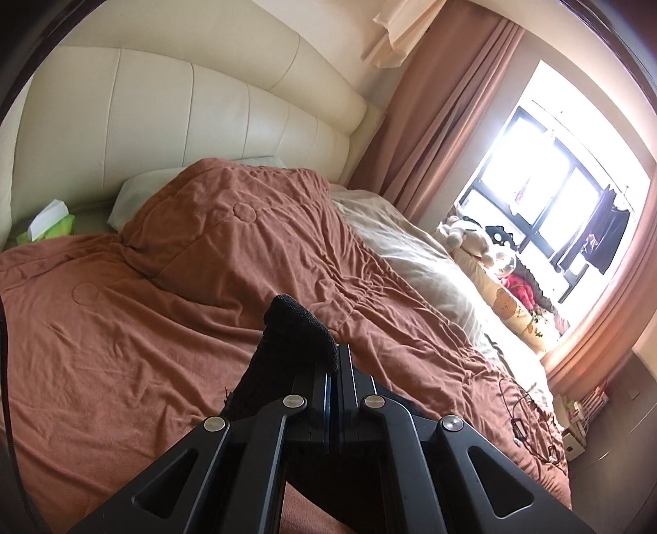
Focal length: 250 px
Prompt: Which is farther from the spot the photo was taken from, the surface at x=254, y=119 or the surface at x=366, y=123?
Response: The surface at x=366, y=123

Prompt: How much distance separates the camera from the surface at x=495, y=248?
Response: 1408 millimetres

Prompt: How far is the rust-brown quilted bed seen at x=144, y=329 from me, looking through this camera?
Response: 308 millimetres

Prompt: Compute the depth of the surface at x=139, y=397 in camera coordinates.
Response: 233 millimetres

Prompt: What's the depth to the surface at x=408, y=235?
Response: 1195 millimetres

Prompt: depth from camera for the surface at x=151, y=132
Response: 387 millimetres

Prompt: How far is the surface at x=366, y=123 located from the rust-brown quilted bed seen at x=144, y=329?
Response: 1510 millimetres

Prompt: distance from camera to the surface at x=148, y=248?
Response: 371 millimetres

